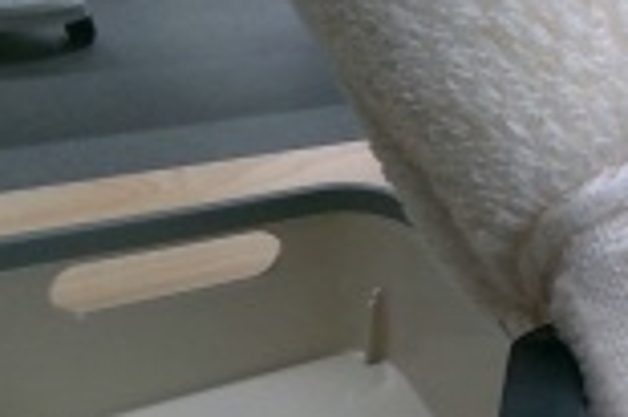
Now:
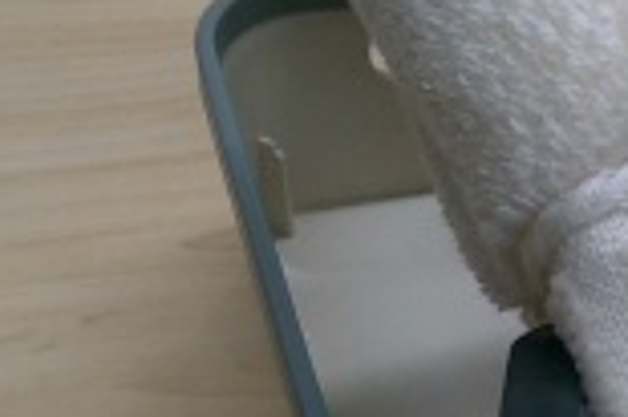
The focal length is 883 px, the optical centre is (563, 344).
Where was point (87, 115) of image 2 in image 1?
out of view
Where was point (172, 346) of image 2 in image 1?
out of view
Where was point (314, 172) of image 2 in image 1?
[15, 407]
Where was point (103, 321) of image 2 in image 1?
out of view
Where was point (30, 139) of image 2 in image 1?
out of view
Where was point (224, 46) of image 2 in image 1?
out of view
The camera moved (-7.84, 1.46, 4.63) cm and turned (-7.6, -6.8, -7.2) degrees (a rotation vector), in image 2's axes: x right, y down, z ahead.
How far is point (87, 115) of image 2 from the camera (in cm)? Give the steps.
Same point in image 1: out of view, so can't triangulate
Depth: about 33.2 cm
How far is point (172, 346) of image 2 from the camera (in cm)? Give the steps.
Same point in image 1: out of view, so can't triangulate
Depth: about 27.4 cm
